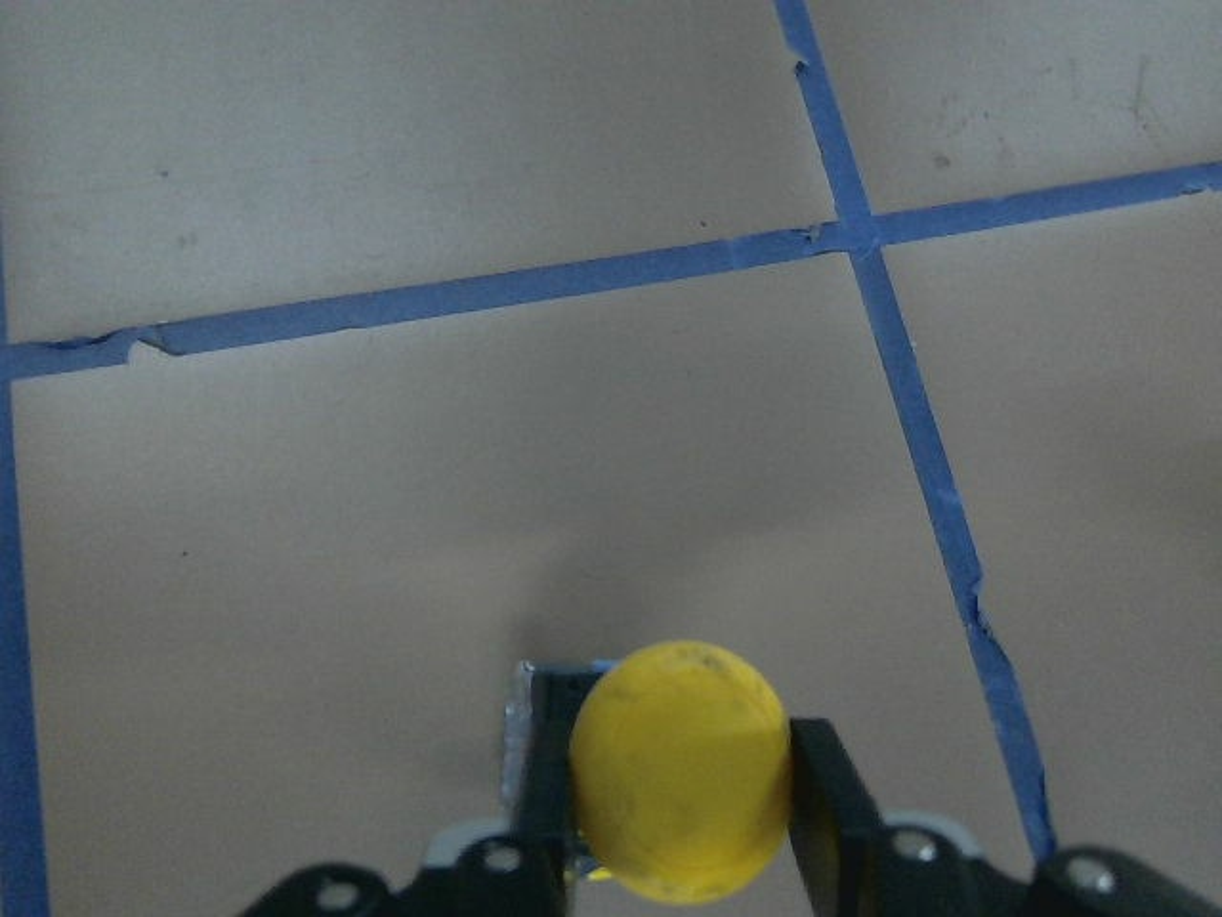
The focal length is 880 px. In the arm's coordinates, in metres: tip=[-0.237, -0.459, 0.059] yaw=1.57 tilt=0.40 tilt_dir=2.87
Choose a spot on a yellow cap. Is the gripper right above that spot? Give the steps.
Yellow cap: at (680, 768)
Going straight down, the gripper lands at: (681, 785)
Gap right in the picture ≈ -0.003 m
Gap up in the picture ≈ 0.004 m
Picture right, in the arm's axes = (cos(yaw), sin(yaw)) = (cos(1.57), sin(1.57)) = (0.001, 1.000)
Picture up, in the arm's axes = (-sin(yaw), cos(yaw)) = (-1.000, 0.001)
Move = gap right · picture right + gap up · picture up = -0.003 · (0.001, 1.000) + 0.004 · (-1.000, 0.001) = (-0.004, -0.003) m
Goal = tip + move = (-0.237, -0.459) + (-0.004, -0.003) = (-0.241, -0.462) m
Distance to move = √((-0.004)² + (-0.003)²) = 0.005 m
Lined up (within 0.02 m)? 0.005 < 0.02, so yes
